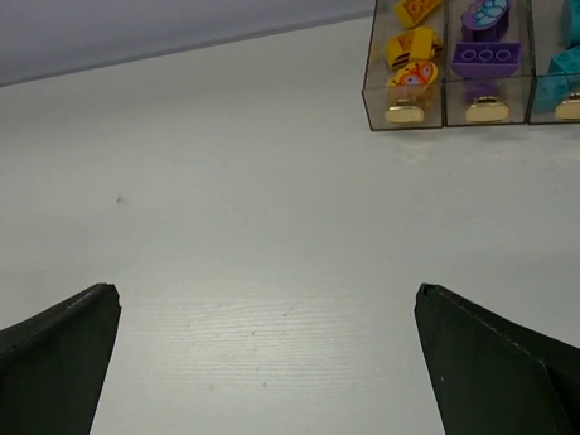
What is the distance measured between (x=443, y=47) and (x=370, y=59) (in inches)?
3.07

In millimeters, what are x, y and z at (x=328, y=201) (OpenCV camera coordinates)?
(40, -17, 529)

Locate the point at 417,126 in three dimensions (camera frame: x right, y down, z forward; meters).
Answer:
(0.136, -0.097, 0.538)

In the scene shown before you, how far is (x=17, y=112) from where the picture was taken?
770mm

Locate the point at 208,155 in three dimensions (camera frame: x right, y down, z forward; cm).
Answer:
(-10.0, -7.6, 60.8)

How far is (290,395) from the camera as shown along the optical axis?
0.437 metres

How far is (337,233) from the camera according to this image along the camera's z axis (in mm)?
506

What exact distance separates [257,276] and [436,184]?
0.663ft

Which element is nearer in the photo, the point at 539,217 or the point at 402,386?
the point at 402,386

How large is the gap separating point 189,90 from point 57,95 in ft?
0.800

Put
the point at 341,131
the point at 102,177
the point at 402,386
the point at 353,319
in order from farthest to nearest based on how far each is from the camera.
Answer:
1. the point at 102,177
2. the point at 341,131
3. the point at 353,319
4. the point at 402,386

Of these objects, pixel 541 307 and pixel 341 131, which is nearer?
pixel 541 307

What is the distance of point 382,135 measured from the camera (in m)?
0.553

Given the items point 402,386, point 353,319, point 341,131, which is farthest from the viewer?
point 341,131

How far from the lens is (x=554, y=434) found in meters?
0.077

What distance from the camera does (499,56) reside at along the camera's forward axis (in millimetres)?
510

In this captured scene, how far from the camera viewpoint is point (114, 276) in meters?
0.553

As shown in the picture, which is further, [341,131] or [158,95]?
[158,95]

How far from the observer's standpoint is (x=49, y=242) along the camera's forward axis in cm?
60.7

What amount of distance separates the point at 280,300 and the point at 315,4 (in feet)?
1.415

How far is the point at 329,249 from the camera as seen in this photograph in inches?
19.66

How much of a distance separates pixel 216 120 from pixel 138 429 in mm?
374

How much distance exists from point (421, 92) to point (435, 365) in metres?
0.413
